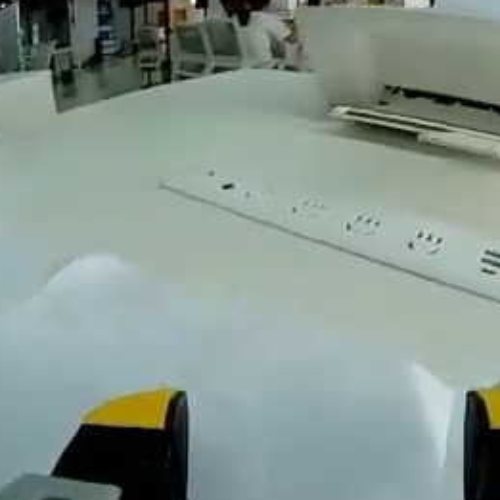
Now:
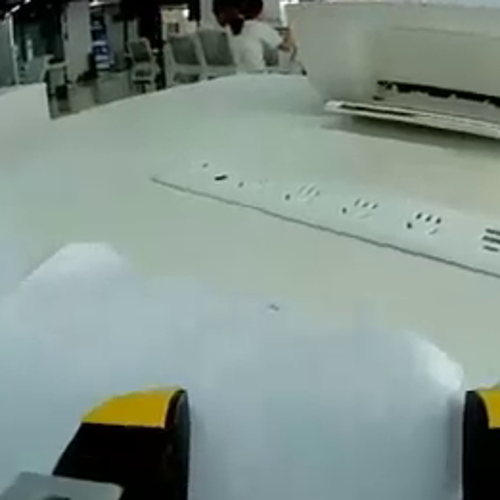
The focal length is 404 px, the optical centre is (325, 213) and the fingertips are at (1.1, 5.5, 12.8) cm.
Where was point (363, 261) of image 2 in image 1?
[363, 280]
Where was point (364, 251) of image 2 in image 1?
[366, 270]
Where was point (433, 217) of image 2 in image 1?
[434, 237]
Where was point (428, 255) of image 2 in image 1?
[427, 277]
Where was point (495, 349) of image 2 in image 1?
[488, 369]
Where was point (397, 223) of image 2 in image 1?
[399, 242]
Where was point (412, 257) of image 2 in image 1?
[412, 278]
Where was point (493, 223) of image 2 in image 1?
[492, 244]
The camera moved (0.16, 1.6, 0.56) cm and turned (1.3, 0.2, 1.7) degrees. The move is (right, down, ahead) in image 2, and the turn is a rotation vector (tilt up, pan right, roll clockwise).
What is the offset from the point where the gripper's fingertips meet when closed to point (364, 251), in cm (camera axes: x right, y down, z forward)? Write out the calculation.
Match in image 1: (366, 270)
Lens distortion: small
With the camera's turn undone = (366, 270) rotated by (-1.3, -0.2, -1.7) degrees = (367, 278)
Parallax in y = 278 − 251 = 27 px
Pixels from centre = 278 − 213 = 65 px
Depth = (focal length × move down − pixels from centre × move ahead) ÷ parallax = (404 × 1.6 − 65 × 0.56) ÷ 27 = (646.4 − 36.4) ÷ 27 = 610 ÷ 27 = 22.6 cm
Right of the camera = (x − centre x) × depth ÷ focal length = (364 − 325) × 22.6 ÷ 404 = 2.2 cm
Down from the camera = (y − centre y) × depth ÷ focal length = (251 − 213) × 22.6 ÷ 404 = 2.1 cm
Offset = (right, down, depth) − fingertips = (2.2, 2.1, 22.6) − (1.1, 5.5, 12.8) = (1.1, -3.4, 9.8) cm
Would the fingertips close on that exact spot? no
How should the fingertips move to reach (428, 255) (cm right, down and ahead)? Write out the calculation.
Match in image 1: (427, 277)
Lens distortion: small
With the camera's turn undone = (427, 277) rotated by (-1.3, -0.2, -1.7) degrees = (428, 283)
Parallax in y = 283 − 255 = 28 px
Pixels from centre = 283 − 213 = 70 px
Depth = (focal length × move down − pixels from centre × move ahead) ÷ parallax = (404 × 1.6 − 70 × 0.56) ÷ 28 = (646.4 − 39.2) ÷ 28 = 607.2 ÷ 28 = 21.7 cm
Right of the camera ≈ 5.7 cm
Down from the camera ≈ 2.3 cm
Offset = (right, down, depth) − fingertips = (5.7, 2.3, 21.7) − (1.1, 5.5, 12.8) = (4.6, -3.2, 8.9) cm
Would the fingertips close on that exact spot? no
